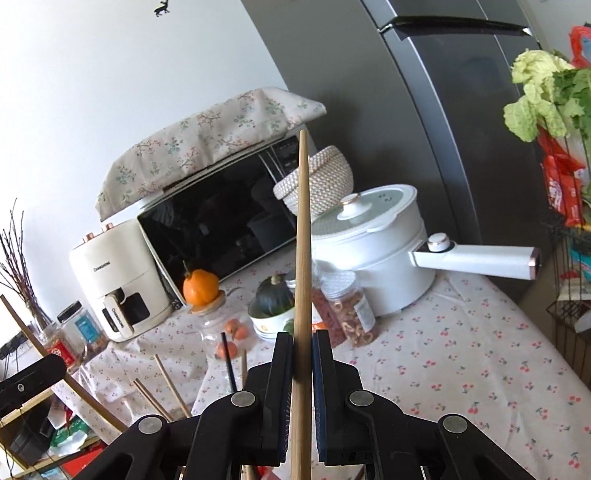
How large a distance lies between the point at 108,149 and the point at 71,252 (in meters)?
0.43

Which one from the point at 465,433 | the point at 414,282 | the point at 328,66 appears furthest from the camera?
the point at 328,66

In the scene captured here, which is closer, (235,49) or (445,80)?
(445,80)

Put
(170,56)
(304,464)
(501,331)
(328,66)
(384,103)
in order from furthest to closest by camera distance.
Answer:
(170,56), (328,66), (384,103), (501,331), (304,464)

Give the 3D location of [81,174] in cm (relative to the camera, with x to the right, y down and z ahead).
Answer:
(-76.8, -24.6, 86.1)

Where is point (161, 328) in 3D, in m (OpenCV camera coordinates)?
(-0.366, 0.234, 0.730)

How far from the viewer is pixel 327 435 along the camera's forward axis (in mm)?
69

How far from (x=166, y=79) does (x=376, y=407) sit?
1.18 m

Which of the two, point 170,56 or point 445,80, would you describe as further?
point 170,56

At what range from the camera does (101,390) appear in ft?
2.08

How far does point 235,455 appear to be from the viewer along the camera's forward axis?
0.06 metres

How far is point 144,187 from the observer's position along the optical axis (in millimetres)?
606

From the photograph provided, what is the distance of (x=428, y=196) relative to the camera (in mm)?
693

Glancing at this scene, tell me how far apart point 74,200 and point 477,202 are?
1233mm

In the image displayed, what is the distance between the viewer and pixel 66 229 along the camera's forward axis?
2.802 ft

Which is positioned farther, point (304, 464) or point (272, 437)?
point (304, 464)

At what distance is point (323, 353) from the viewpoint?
0.11 meters

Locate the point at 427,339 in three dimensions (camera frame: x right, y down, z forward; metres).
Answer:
(0.204, 0.152, 0.413)

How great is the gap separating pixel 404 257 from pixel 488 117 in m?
0.46

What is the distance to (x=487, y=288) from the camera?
43.5cm

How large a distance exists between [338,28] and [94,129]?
87.7 cm

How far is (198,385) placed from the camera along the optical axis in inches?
29.06

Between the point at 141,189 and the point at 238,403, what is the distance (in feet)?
2.09
